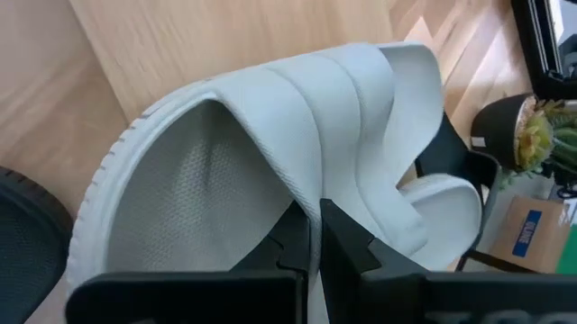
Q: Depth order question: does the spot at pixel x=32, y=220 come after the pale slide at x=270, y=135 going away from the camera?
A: yes
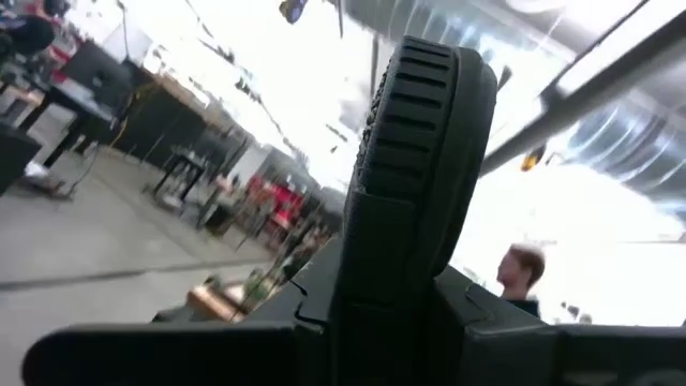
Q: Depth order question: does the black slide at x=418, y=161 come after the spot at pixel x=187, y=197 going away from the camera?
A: no
